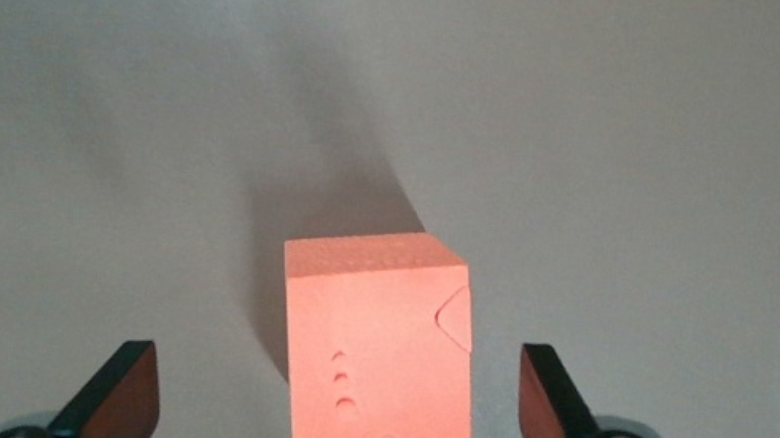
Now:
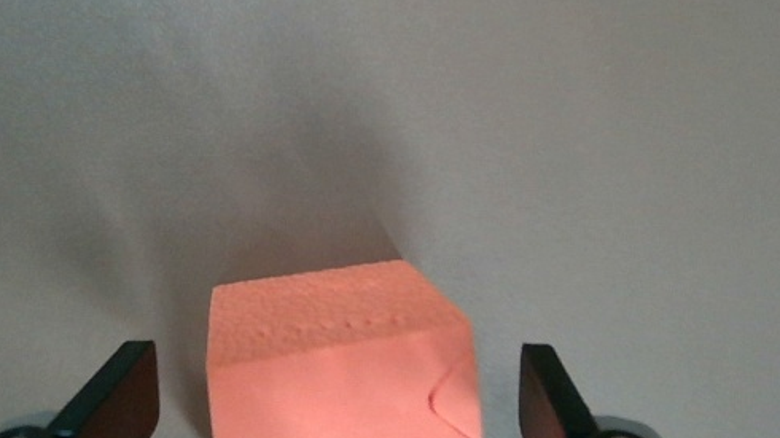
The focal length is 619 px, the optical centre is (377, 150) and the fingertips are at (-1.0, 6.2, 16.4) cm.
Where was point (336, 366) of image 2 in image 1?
[371, 285]
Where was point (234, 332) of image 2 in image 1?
[303, 262]
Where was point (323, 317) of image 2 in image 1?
[365, 258]
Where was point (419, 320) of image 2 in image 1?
[432, 262]
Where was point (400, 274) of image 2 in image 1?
[422, 240]
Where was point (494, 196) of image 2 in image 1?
[498, 191]
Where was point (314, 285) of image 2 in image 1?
[359, 243]
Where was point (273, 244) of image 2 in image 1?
[329, 213]
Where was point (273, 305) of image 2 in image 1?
[329, 251]
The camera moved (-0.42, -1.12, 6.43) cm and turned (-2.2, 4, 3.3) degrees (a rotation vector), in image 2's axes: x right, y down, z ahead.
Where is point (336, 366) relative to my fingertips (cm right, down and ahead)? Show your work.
Same point in image 1: (371, 285)
Lens distortion: small
With the camera's turn undone = (371, 285) rotated by (2.2, -4, -3.3) degrees = (335, 262)
Shift in y = 262 − 366 = -104 px
Pixels from centre = 262 − 150 = 112 px
Depth = (focal length × move down − pixels from centre × move ahead) / shift = (619 × (-1.12) − 112 × 6.43) / (-104) = (-693.28 − 720.16) / (-104) = -1413.44 / (-104) = 13.6 cm
Right of the camera = (x − centre x) × depth / focal length = (336 − 377) × 13.6 / 619 = -0.9 cm
Down from the camera = (y − centre y) × depth / focal length = (366 − 150) × 13.6 / 619 = 4.7 cm
From the fingertips = (right, down, depth) − fingertips = (-0.9, 4.7, 13.6) − (-1.0, 6.2, 16.4) = (0.1, -1.5, -2.8) cm
Between the fingers? maybe
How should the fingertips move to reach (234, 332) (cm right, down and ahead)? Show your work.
Same point in image 1: (303, 262)
Lens distortion: small
With the camera's turn undone = (303, 262) rotated by (2.2, -4, -3.3) degrees = (265, 244)
Shift in y = 244 − 332 = -88 px
Pixels from centre = 244 − 150 = 94 px
Depth = (focal length × move down − pixels from centre × move ahead) / shift = (619 × (-1.12) − 94 × 6.43) / (-88) = (-693.28 − 604.42) / (-88) = -1297.7 / (-88) = 14.7 cm
Right of the camera = (x − centre x) × depth / focal length = (234 − 377) × 14.7 / 619 = -3.4 cm
Down from the camera = (y − centre y) × depth / focal length = (332 − 150) × 14.7 / 619 = 4.3 cm
From the fingertips = (right, down, depth) − fingertips = (-3.4, 4.3, 14.7) − (-1.0, 6.2, 16.4) = (-2.4, -1.9, -1.7) cm
Between the fingers? no
